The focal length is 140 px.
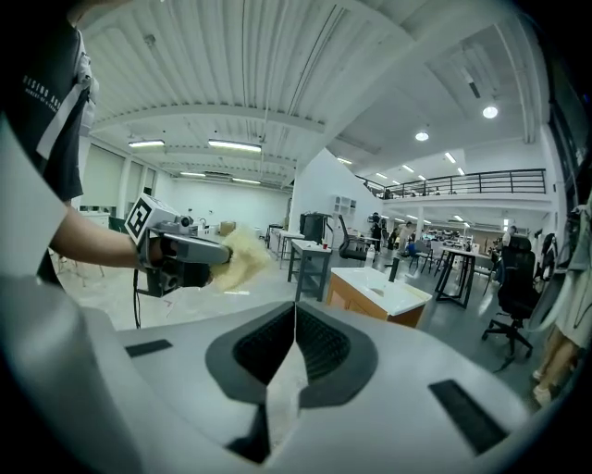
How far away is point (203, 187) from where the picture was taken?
5.334 metres

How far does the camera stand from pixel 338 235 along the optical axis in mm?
4816

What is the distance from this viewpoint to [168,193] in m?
4.830

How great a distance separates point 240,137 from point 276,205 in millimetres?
3555

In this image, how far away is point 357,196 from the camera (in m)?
5.206

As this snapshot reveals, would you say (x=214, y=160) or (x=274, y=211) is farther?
(x=274, y=211)

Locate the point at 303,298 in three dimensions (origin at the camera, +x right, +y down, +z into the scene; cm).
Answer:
(11.6, 98.8, 201.5)

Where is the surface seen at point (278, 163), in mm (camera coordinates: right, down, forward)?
(-517, -2103, 3871)

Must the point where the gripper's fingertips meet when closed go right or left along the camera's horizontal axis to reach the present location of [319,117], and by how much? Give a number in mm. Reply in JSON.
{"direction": "right", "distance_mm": 405}

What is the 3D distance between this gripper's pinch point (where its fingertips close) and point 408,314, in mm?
840

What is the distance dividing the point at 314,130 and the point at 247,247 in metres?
2.699

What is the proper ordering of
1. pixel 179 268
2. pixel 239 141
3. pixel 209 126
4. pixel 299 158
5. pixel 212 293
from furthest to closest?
pixel 299 158 → pixel 239 141 → pixel 209 126 → pixel 212 293 → pixel 179 268

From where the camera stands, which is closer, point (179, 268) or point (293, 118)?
point (179, 268)

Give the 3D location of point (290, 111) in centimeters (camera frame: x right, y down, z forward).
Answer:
(-8.9, -203.8, 187.7)

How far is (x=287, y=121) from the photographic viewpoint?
6.470 feet

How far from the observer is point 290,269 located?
8.316ft

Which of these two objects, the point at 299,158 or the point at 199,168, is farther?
the point at 199,168

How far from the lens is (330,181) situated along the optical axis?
185.23 inches

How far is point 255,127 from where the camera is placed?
238.9 cm

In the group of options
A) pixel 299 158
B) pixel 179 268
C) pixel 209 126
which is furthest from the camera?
pixel 299 158

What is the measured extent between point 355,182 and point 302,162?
2715 millimetres

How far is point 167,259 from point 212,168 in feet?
20.333

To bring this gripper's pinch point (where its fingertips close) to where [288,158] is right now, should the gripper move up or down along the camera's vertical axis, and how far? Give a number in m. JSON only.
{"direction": "up", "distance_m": 2.308}

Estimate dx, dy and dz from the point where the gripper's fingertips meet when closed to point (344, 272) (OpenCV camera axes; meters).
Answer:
(0.384, 0.249, 0.929)

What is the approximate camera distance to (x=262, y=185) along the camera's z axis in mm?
5957

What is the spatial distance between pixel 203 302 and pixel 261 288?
0.912 meters

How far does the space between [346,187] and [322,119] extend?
3.306m
